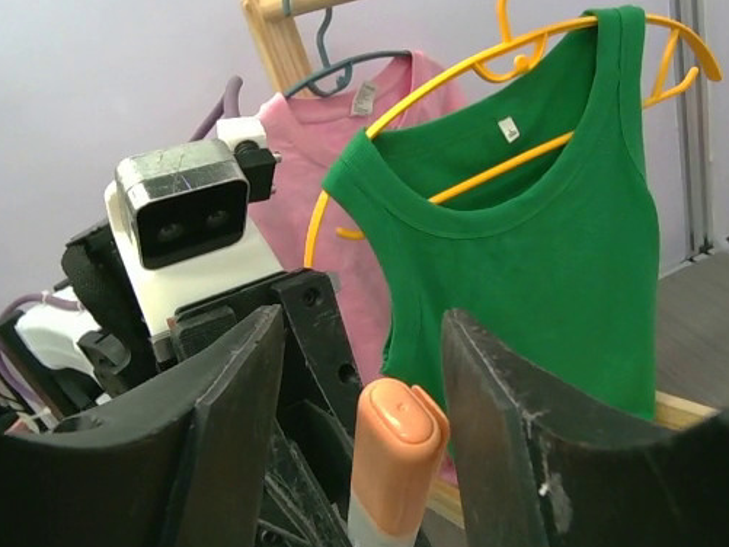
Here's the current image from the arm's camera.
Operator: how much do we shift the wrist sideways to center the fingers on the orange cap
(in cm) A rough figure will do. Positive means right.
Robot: 1
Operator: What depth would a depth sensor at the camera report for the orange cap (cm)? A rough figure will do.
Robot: 13
